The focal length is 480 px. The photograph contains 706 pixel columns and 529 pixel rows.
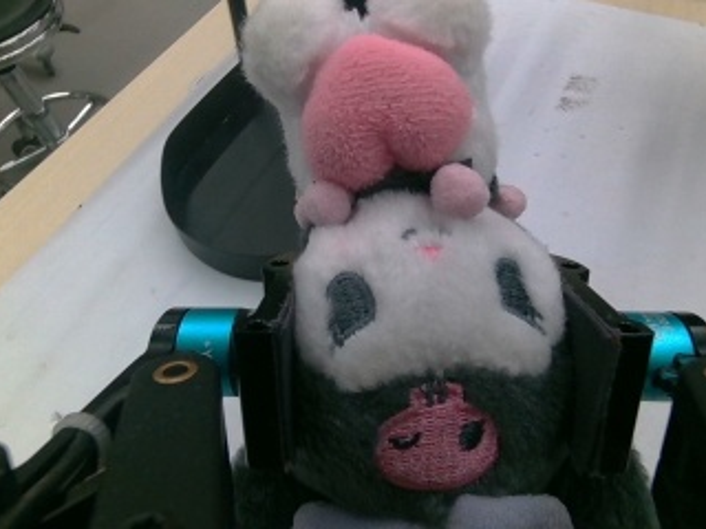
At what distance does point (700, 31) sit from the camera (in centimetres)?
41.9

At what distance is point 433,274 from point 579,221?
0.287m

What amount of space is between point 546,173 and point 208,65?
322 millimetres

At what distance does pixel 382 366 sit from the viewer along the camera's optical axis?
0.062m

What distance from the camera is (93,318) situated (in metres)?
0.294

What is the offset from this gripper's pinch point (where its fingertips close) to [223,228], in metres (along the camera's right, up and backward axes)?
(-0.100, 0.032, -0.210)

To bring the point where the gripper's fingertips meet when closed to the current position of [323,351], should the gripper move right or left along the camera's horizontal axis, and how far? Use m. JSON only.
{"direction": "left", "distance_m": 0.018}

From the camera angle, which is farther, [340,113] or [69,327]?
[69,327]

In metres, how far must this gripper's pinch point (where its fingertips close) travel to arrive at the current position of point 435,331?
0.052

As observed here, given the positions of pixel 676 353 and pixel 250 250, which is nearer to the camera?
pixel 676 353

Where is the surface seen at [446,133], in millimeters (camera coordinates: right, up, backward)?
(14, 19, -68)

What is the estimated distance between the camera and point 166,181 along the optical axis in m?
0.313

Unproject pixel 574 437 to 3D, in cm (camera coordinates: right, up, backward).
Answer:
(3.4, -2.7, -7.2)

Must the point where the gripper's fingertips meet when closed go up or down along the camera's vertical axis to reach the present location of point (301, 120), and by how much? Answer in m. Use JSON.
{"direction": "up", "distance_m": 0.030}

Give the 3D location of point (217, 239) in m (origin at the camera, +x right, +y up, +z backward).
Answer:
(-0.089, 0.017, -0.318)

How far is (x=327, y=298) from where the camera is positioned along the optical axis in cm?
6.7

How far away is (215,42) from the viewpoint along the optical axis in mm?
472

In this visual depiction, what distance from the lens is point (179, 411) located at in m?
0.061

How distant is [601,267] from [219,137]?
11.15 inches

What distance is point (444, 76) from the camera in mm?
69

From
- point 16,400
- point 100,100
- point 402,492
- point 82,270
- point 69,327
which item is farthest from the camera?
point 100,100

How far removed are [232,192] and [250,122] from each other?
72mm

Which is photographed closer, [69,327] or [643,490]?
[643,490]

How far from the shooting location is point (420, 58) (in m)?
0.069

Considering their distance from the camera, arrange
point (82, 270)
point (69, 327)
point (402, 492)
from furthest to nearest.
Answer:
point (82, 270)
point (69, 327)
point (402, 492)

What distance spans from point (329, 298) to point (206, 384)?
2.1 cm
